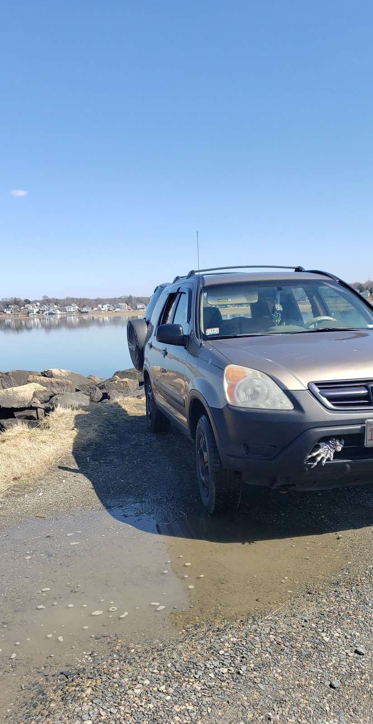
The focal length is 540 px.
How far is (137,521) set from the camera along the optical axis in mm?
4418

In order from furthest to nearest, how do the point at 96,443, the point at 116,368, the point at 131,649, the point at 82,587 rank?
1. the point at 116,368
2. the point at 96,443
3. the point at 82,587
4. the point at 131,649

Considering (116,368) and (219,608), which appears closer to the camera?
(219,608)

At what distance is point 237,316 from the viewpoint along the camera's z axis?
5004 millimetres

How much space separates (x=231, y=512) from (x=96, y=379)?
63.6 ft

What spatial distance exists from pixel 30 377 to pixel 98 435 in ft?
43.2

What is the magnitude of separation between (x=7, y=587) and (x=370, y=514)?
273 centimetres

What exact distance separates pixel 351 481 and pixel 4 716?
252 cm

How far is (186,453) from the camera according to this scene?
638 cm

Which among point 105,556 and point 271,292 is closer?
point 105,556

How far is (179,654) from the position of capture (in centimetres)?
259

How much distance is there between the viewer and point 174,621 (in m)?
2.91

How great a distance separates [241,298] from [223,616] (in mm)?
3040

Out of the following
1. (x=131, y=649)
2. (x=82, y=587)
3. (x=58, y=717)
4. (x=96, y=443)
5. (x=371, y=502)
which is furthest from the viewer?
(x=96, y=443)

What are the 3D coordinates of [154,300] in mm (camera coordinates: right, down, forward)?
(-562, -1097, 9539)

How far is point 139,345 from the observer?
332 inches

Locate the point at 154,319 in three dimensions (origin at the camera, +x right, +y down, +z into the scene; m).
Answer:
(-0.42, -0.55, 7.05)

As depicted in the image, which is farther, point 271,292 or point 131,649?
point 271,292

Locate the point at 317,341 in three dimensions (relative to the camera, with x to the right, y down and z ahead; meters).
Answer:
(1.03, -0.16, 4.22)

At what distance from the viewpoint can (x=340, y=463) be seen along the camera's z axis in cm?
352

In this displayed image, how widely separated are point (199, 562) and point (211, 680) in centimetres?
122

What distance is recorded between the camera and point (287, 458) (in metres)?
3.52

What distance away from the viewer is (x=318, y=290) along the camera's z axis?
5.37 metres
